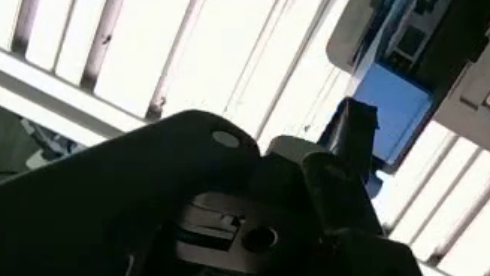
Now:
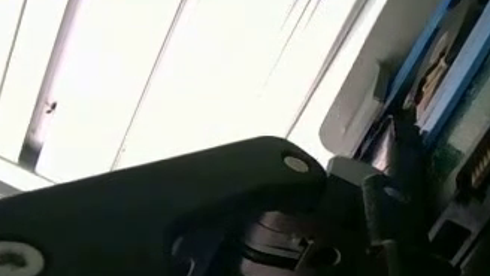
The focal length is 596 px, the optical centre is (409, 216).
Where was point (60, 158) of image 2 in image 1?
[114, 83]
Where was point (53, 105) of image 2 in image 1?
[108, 37]
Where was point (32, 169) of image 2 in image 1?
[90, 92]
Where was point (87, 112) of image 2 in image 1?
[136, 42]
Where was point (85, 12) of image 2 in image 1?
out of view
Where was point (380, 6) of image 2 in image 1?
out of view
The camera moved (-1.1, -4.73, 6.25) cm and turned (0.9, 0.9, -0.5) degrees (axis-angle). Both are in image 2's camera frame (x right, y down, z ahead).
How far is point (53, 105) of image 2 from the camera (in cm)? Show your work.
Match in image 1: (108, 37)
Lens distortion: too large to triangulate
Depth ≈ 27.0 cm
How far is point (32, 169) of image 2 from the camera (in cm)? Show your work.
Match in image 1: (90, 92)
Lens distortion: too large to triangulate
Depth ≈ 28.7 cm
